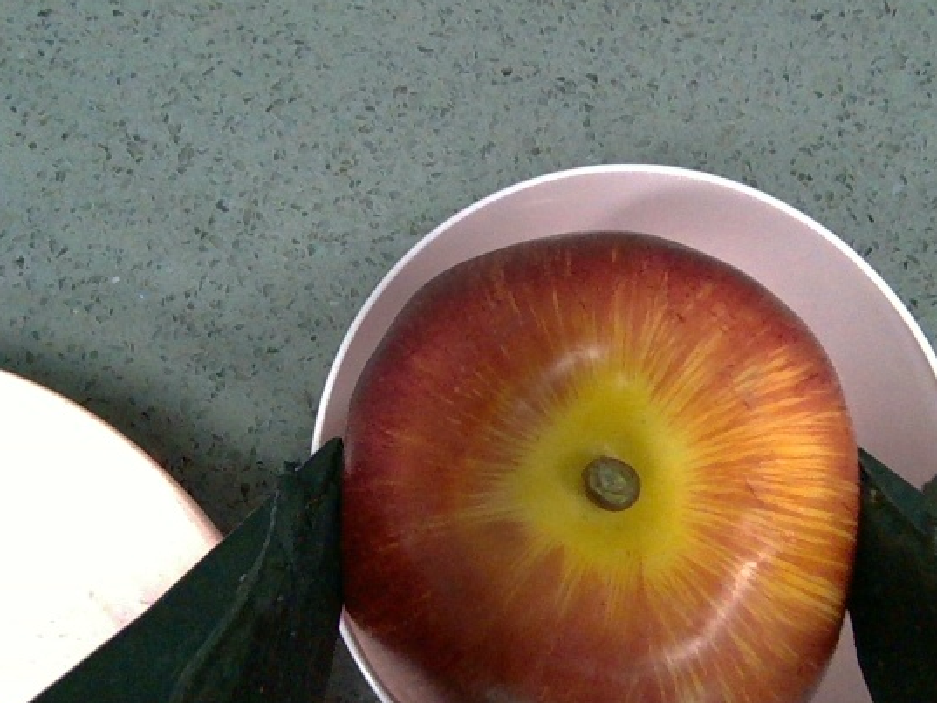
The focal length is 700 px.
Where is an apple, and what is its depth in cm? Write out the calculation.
Pixel: (601, 484)
Edges: (344, 491), (857, 491)
Size in pixels = 857 - 344 = 513 px
Actual size ≈ 6.3 cm
Distance from the camera = focal length * actual size / size in pixels = 700 * 6.3 / 513 = 8.6 cm
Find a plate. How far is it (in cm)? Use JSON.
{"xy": [81, 531], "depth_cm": 15.1}
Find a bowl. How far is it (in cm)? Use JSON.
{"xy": [892, 375], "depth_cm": 13.1}
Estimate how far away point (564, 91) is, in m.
0.199
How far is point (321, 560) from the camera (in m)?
0.083
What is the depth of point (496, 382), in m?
0.083
